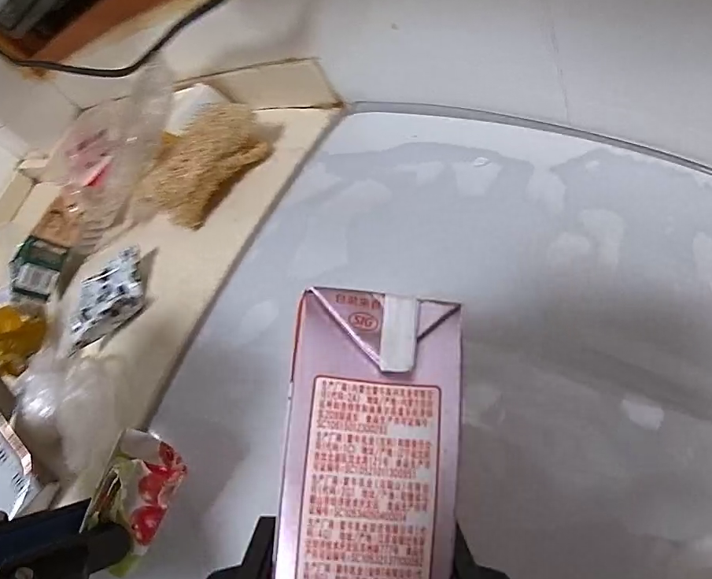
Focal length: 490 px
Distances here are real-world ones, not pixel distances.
line length point (466, 518) to point (82, 546): 15.0 cm.
closer one (point (495, 376), point (354, 257)): Point (495, 376).
pink milk carton pixel: (370, 532)
